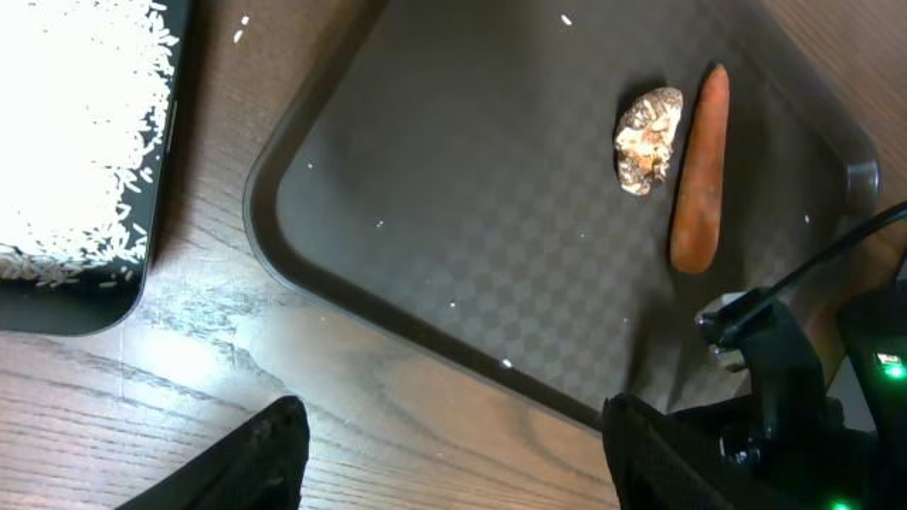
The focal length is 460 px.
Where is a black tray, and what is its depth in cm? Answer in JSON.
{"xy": [442, 211], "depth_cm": 26.8}
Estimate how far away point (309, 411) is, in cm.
26.8
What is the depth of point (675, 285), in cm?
33.6
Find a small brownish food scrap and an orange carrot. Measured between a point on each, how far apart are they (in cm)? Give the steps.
Small brownish food scrap: at (646, 126), depth ≈ 28.1 cm
Orange carrot: at (697, 211), depth ≈ 31.6 cm
Offset in the image plane ≈ 7.0 cm
Depth offset = 31.6 - 28.1 = 3.5 cm
Total distance = √(offset in the image plane² + depth offset²) = √(7.0² + 3.5²) = 7.8 cm
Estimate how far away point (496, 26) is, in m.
0.257
